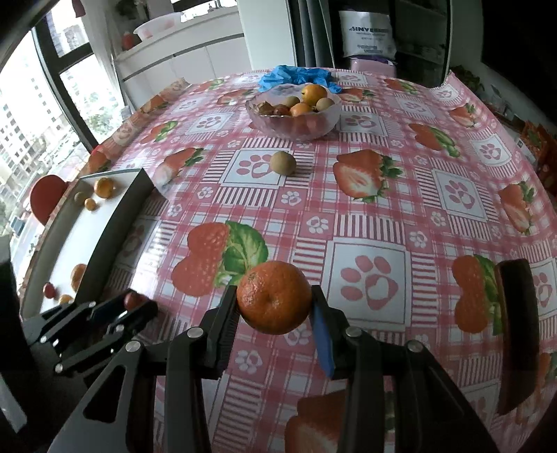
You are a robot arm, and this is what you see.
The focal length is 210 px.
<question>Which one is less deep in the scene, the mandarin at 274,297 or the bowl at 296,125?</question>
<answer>mandarin</answer>
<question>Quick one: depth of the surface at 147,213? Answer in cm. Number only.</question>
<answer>23.3</answer>
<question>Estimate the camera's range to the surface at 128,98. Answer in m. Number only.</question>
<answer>1.202</answer>
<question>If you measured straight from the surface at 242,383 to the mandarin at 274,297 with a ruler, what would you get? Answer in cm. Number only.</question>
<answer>8.6</answer>
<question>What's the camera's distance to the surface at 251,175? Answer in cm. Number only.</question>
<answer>23.4</answer>
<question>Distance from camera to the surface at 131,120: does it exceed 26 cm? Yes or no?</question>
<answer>yes</answer>
